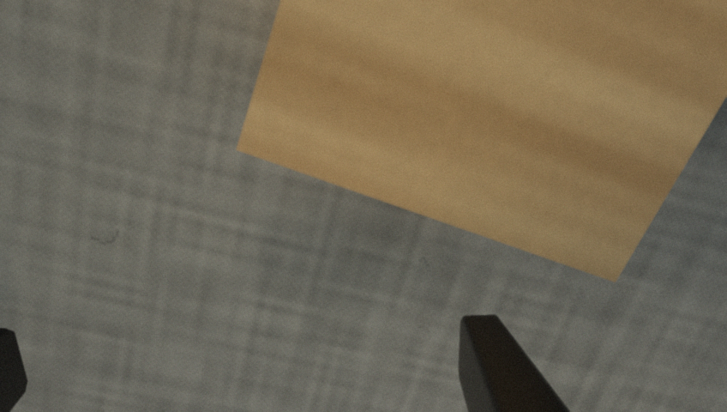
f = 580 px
Between pixel column 627, row 406 and the block at column 497, row 111, which is at greater depth?
pixel column 627, row 406
Between pixel column 233, row 63 and pixel column 412, row 333, which is at greater depth?
pixel column 412, row 333
Checking: how far is pixel column 389, row 368 from my camera right now?
14.4 cm
Depth to pixel column 211, row 179, please.
12.6 cm
What is the depth value of pixel column 417, row 379?
14.5 cm
